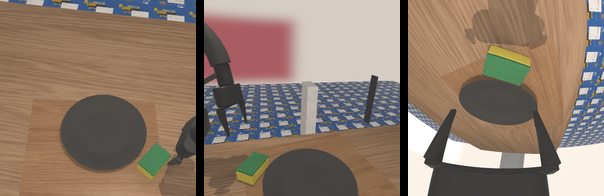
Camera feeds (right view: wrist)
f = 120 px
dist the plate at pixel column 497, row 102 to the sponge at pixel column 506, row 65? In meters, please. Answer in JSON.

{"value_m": 0.190}

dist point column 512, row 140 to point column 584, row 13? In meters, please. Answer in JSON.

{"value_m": 0.766}

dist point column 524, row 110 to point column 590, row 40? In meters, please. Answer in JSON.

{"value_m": 1.115}

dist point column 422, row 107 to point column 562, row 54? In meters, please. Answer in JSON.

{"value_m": 0.697}

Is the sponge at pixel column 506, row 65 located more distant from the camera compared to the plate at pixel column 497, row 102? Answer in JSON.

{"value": false}

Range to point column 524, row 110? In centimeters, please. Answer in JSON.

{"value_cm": 40.9}

